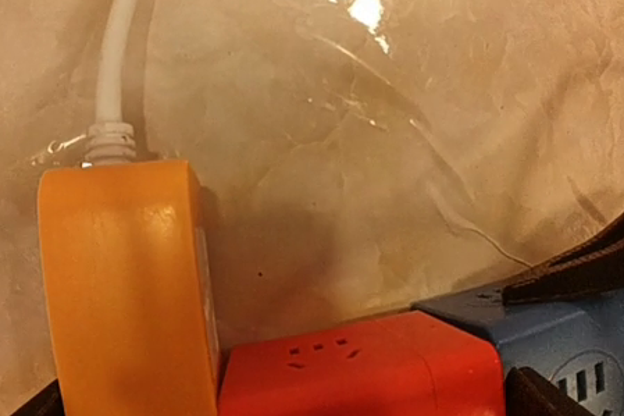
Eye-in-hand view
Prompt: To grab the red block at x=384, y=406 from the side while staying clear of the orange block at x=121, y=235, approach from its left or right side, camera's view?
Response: right

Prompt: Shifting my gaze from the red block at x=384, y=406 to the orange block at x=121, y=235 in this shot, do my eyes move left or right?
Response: left

